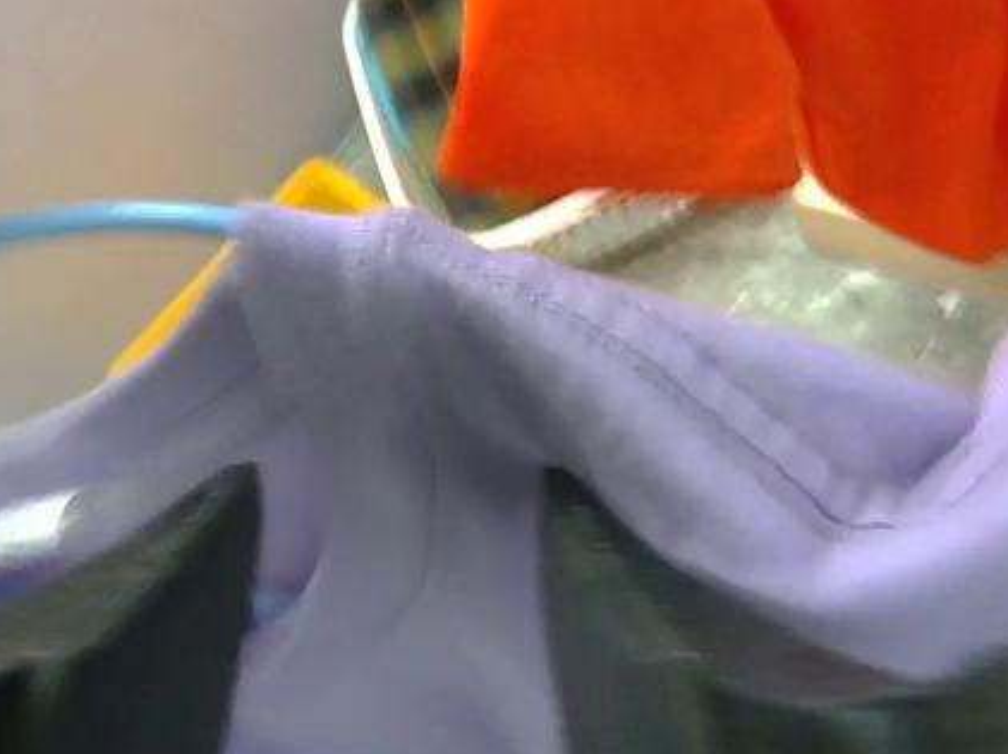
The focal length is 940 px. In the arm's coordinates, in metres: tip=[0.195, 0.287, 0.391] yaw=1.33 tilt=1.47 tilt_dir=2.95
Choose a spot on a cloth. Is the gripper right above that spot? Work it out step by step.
Cloth: pixel (918, 1)
Going straight down, the gripper lands at: (394, 489)
Offset right in the image: about 0.126 m
Offset up in the image: about 0.243 m
Image right, in the arm's axes = (cos(yaw), sin(yaw)) = (cos(1.33), sin(1.33)) = (0.238, 0.971)
Image up, in the arm's axes = (-sin(yaw), cos(yaw)) = (-0.971, 0.238)
Move = offset right * image right + offset up * image up = 0.126 * (0.238, 0.971) + 0.243 * (-0.971, 0.238) = (-0.206, 0.180) m
Goal = tip + move = (0.195, 0.287) + (-0.206, 0.180) = (-0.011, 0.467) m
Distance to move = sqrt((-0.206)^2 + 0.180^2) = 0.274 m
Lined up (within 0.02 m)? 0.274 >= 0.02, so no
